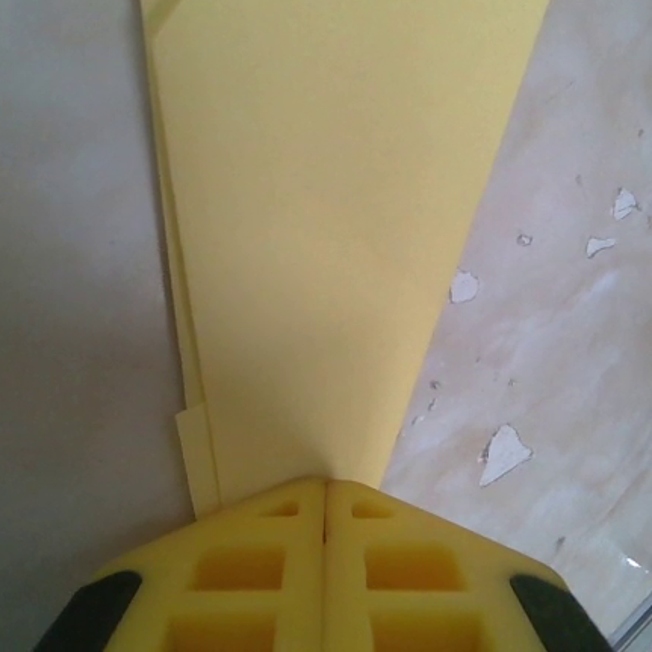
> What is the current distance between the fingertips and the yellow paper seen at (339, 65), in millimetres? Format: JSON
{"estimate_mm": 66}
